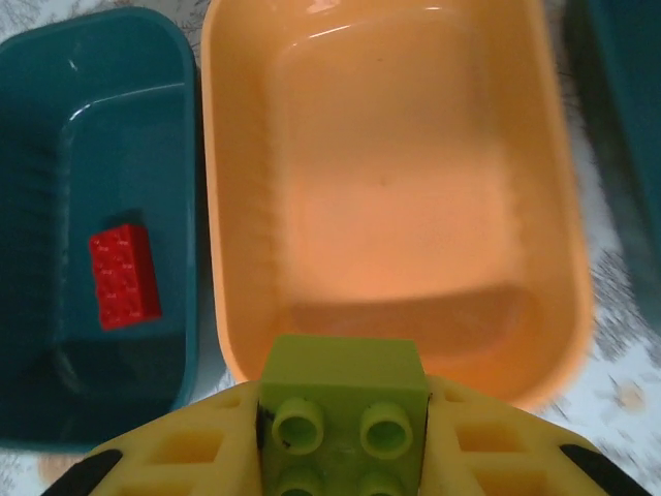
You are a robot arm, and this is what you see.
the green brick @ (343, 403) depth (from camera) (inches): 2.8
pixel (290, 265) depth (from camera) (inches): 9.7
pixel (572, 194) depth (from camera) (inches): 6.5
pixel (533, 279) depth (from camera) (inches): 8.3
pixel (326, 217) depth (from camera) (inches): 9.8
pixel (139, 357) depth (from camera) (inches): 10.7
